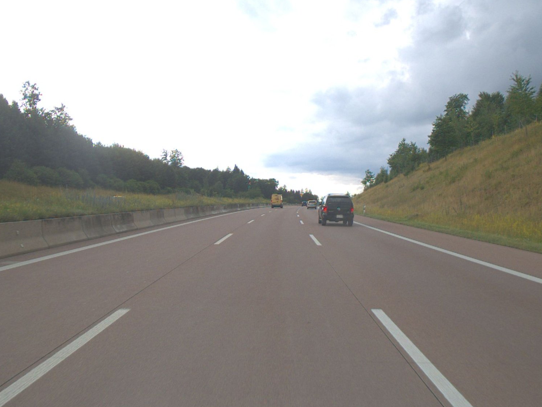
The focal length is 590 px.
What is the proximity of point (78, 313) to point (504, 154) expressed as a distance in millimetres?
57258

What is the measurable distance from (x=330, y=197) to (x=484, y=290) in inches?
942

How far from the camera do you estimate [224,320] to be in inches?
290

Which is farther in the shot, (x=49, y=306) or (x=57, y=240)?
(x=57, y=240)

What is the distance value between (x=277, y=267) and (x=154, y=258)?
344 cm

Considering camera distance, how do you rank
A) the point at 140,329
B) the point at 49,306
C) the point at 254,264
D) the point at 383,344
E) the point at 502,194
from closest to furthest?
the point at 383,344, the point at 140,329, the point at 49,306, the point at 254,264, the point at 502,194

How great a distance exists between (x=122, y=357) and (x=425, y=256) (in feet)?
39.0

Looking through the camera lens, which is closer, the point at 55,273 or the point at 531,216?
the point at 55,273

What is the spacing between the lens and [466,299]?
29.9 feet

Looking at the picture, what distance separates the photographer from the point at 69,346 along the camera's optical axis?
6.00 meters

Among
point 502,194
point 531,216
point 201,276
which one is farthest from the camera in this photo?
point 502,194

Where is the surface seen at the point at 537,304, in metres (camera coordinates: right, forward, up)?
(4.00, 8.76, -1.44)

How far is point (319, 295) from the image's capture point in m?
9.33

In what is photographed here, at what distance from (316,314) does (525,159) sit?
145 feet

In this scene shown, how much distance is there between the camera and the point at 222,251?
16.8 metres

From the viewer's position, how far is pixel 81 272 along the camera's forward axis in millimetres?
11939

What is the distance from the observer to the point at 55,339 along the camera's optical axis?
6296mm

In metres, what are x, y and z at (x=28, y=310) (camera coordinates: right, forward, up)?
(-3.24, 7.94, -1.36)

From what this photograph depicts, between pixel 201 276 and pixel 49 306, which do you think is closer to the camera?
pixel 49 306

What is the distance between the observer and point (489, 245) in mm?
20417

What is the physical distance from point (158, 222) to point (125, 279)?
70.7 feet

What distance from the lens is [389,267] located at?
13397mm

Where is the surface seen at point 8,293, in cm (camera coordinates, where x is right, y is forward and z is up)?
(-410, 931, -134)
